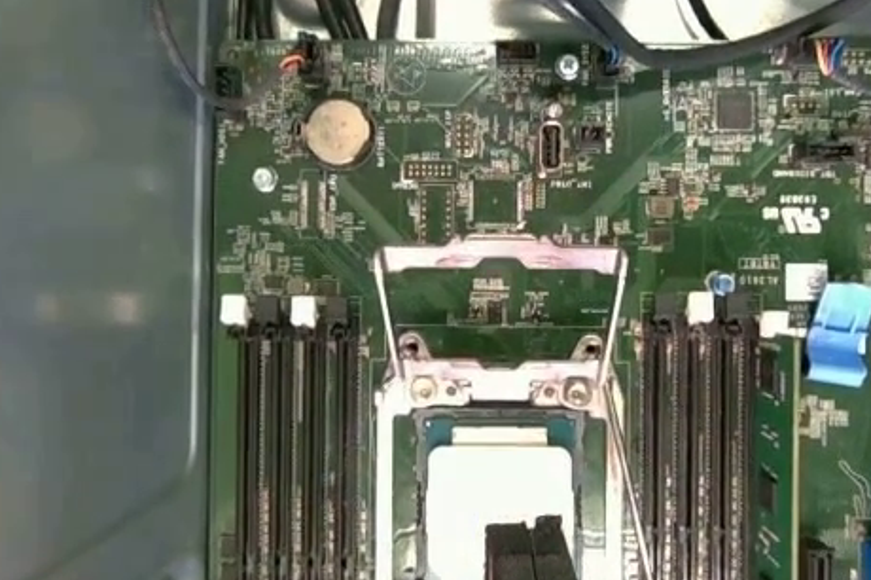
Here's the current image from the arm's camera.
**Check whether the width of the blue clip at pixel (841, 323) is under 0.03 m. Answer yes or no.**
yes

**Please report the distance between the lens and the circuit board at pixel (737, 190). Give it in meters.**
Close to 0.23 m.

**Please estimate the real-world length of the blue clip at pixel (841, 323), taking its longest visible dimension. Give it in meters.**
0.03 m or so.

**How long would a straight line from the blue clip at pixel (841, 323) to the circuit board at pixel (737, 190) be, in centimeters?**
About 5 cm apart.

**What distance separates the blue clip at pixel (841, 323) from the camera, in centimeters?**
Its depth is about 23 cm.

